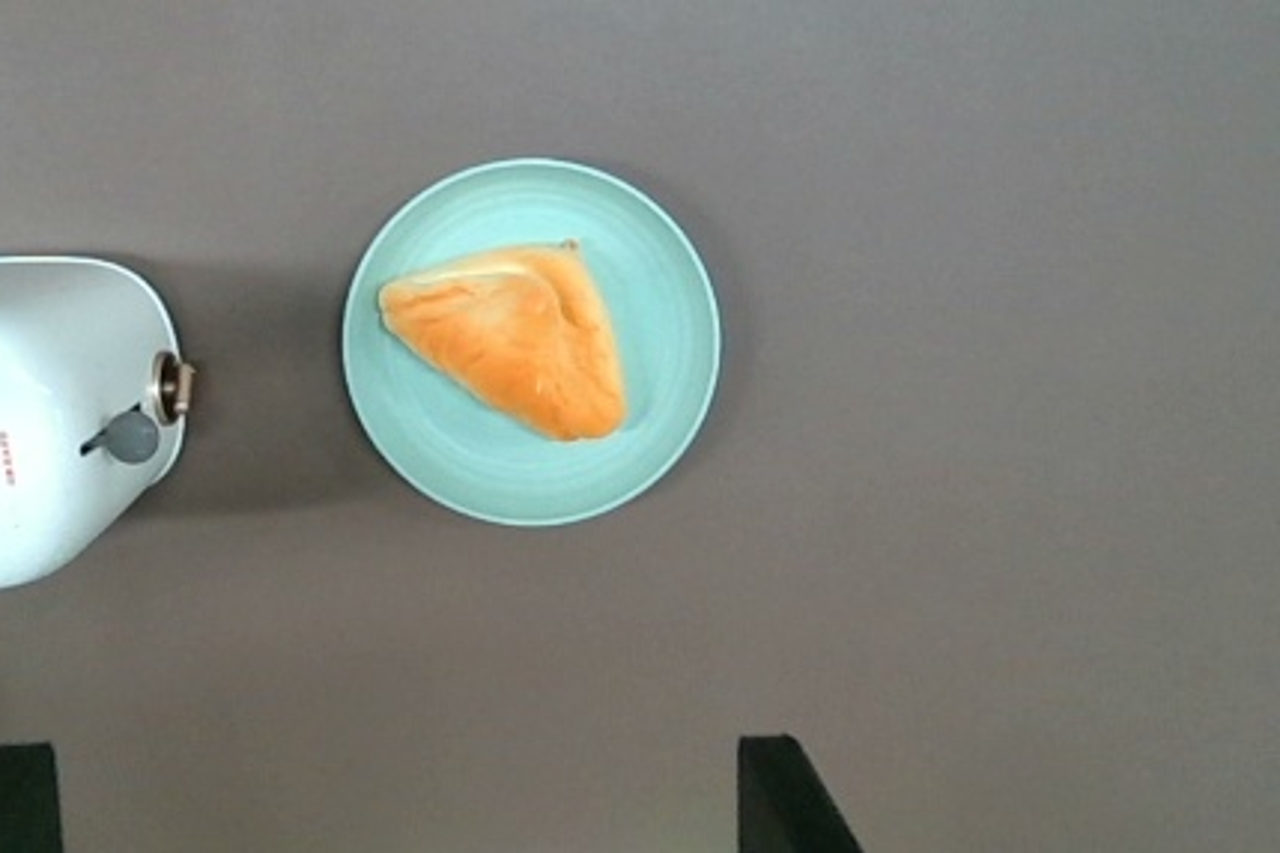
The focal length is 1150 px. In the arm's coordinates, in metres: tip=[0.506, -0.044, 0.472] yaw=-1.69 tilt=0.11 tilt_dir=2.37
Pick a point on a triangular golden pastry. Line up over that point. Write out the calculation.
Triangular golden pastry: pixel (505, 338)
Spot straight below the gripper: (525, 249)
Gap right in the image ~ -0.010 m
Gap up in the image ~ -0.041 m
Image right, in the arm's axes = (cos(yaw), sin(yaw)) = (cos(-1.69), sin(-1.69)) = (-0.119, -0.993)
Image up, in the arm's axes = (-sin(yaw), cos(yaw)) = (0.993, -0.119)
Move = gap right * image right + gap up * image up = -0.010 * (-0.119, -0.993) + (-0.041) * (0.993, -0.119) = (-0.040, 0.015) m
Target = tip + move = (0.506, -0.044) + (-0.040, 0.015) = (0.466, -0.029) m
Length of the move = sqrt((-0.040)**2 + 0.015**2) = 0.043 m
Already lined up (within 0.02 m)? 0.043 >= 0.02, so no
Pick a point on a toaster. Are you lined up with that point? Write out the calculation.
Toaster: pixel (43, 392)
Spot straight below the gripper: (525, 249)
Gap right in the image ~ -0.201 m
Gap up in the image ~ -0.039 m
Image right, in the arm's axes = (cos(yaw), sin(yaw)) = (cos(-1.69), sin(-1.69)) = (-0.119, -0.993)
Image up, in the arm's axes = (-sin(yaw), cos(yaw)) = (0.993, -0.119)
Move = gap right * image right + gap up * image up = -0.201 * (-0.119, -0.993) + (-0.039) * (0.993, -0.119) = (-0.015, 0.204) m
Target = tip + move = (0.506, -0.044) + (-0.015, 0.204) = (0.491, 0.160) m
Length of the move = sqrt((-0.015)**2 + 0.204**2) = 0.205 m
Lined up (within 0.02 m)? 0.205 >= 0.02, so no
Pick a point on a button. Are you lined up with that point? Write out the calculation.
Button: pixel (132, 433)
Spot straight below the gripper: (525, 249)
Gap right in the image ~ -0.172 m
Gap up in the image ~ -0.064 m
Image right, in the arm's axes = (cos(yaw), sin(yaw)) = (cos(-1.69), sin(-1.69)) = (-0.119, -0.993)
Image up, in the arm's axes = (-sin(yaw), cos(yaw)) = (0.993, -0.119)
Move = gap right * image right + gap up * image up = -0.172 * (-0.119, -0.993) + (-0.064) * (0.993, -0.119) = (-0.043, 0.178) m
Target = tip + move = (0.506, -0.044) + (-0.043, 0.178) = (0.463, 0.134) m
Length of the move = sqrt((-0.043)**2 + 0.178**2) = 0.183 m
Lined up (within 0.02 m)? 0.183 >= 0.02, so no
